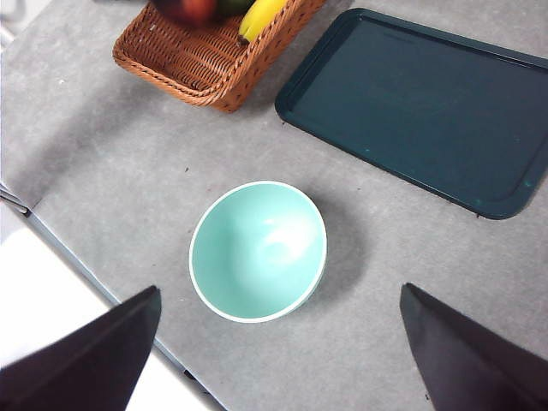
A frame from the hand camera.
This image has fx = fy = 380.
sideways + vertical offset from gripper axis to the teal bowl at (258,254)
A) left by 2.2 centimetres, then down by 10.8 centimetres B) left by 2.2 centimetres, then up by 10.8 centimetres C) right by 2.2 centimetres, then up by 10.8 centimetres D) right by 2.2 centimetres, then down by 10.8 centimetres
A)
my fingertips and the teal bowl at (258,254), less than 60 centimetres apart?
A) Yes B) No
A)
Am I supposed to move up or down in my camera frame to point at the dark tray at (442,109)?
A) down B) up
B)
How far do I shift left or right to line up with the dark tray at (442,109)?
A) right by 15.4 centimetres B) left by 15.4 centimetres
A)
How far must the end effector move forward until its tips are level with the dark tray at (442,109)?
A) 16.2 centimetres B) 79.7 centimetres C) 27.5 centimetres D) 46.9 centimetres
C)
